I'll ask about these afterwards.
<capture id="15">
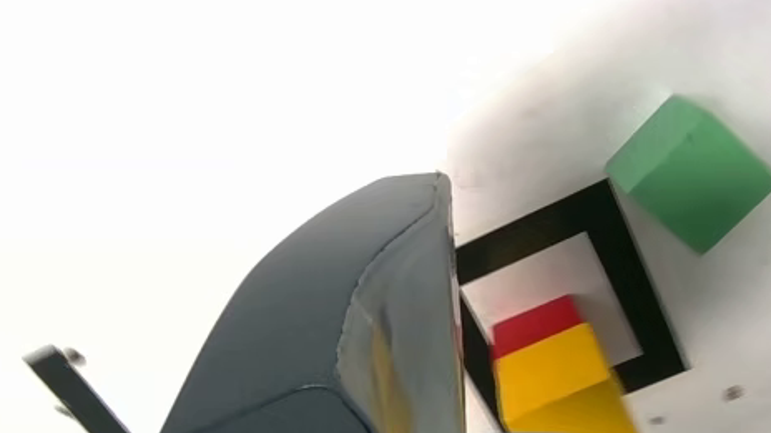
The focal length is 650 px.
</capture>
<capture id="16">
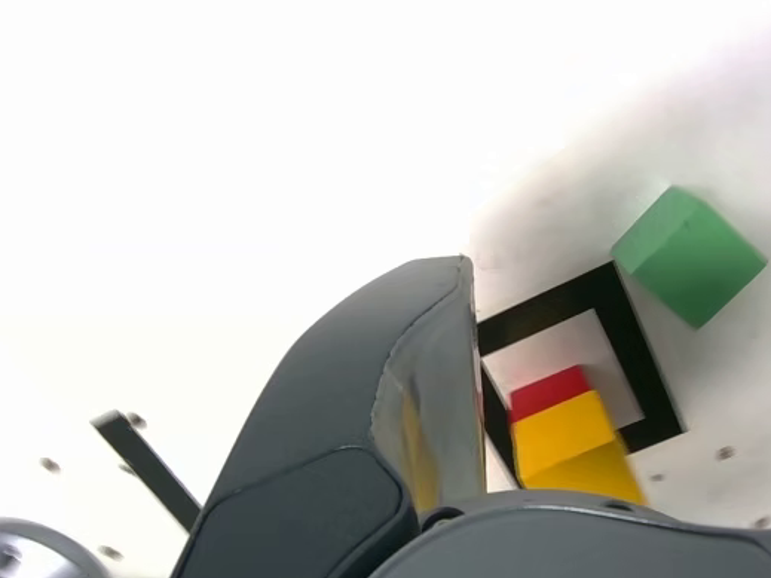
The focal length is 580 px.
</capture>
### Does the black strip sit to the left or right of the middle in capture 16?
Left.

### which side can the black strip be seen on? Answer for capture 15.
Left.

